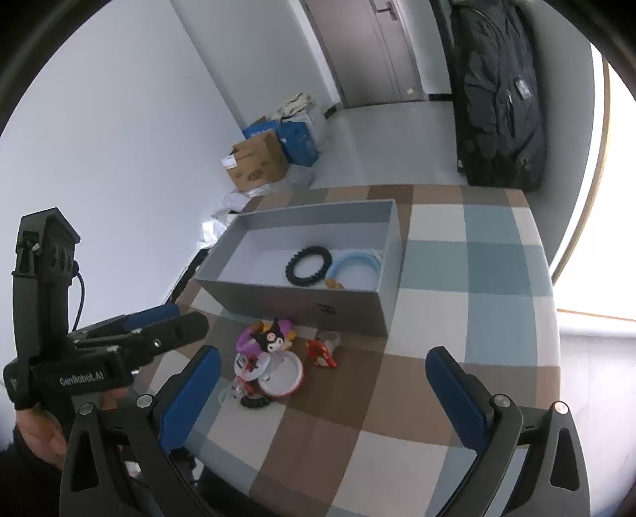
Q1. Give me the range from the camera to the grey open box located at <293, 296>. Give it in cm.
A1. 17.9

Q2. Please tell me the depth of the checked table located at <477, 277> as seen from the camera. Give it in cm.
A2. 19.1

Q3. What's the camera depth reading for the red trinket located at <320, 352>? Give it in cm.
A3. 18.4

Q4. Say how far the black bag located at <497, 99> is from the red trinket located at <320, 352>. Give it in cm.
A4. 44.1

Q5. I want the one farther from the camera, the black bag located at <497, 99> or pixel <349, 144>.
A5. pixel <349, 144>

